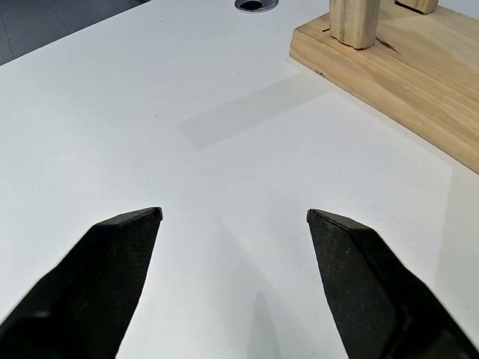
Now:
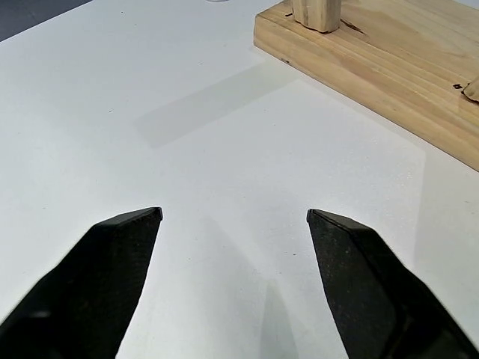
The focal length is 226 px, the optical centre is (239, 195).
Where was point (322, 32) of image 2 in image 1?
[357, 48]
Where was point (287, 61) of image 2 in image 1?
[321, 73]
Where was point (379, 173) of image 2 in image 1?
[407, 185]
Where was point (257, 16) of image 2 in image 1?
[295, 29]
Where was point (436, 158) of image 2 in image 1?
[461, 173]
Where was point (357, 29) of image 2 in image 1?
[390, 47]
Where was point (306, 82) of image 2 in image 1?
[338, 94]
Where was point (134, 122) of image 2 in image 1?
[178, 124]
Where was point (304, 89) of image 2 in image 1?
[337, 101]
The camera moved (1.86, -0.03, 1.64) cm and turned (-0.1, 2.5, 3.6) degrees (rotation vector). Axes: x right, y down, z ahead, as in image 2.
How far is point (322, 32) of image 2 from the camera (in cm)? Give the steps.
Same point in image 1: (357, 48)
Lens distortion: small
Corrected for the turn = (357, 48) rotated by (0.1, -2.5, -3.6) degrees = (336, 44)
Parallax in x = 336 - 322 = 14 px
Pixels from centre = 336 - 239 = 97 px
Depth = (focal length · move right - pixels from centre · move ahead) / parallax = (226 · 1.86 - 97 · 1.64) / 14 = (420.36 - 159.08) / 14 = 261.28 / 14 = 18.7 cm
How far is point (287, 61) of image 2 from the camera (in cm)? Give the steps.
Same point in image 1: (321, 73)
Lens distortion: small
Corrected for the turn = (321, 73) rotated by (0.1, -2.5, -3.6) degrees = (302, 70)
Parallax in x = 302 - 287 = 15 px
Pixels from centre = 302 - 239 = 63 px
Depth = (focal length · move right - pixels from centre · move ahead) / parallax = (226 · 1.86 - 63 · 1.64) / 15 = (420.36 - 103.32) / 15 = 317.04 / 15 = 21.1 cm
